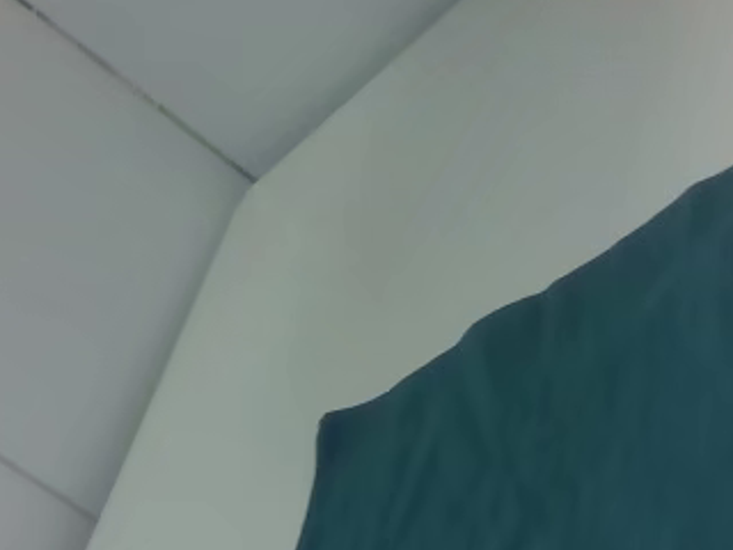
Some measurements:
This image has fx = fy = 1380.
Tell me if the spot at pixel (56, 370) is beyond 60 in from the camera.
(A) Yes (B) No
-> B
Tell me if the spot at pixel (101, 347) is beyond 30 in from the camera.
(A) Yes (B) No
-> A
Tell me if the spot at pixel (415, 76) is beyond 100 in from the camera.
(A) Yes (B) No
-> B
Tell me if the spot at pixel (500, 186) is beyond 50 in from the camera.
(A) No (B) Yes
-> A
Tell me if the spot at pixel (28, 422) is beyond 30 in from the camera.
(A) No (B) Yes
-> B
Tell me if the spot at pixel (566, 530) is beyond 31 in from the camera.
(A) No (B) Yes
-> A
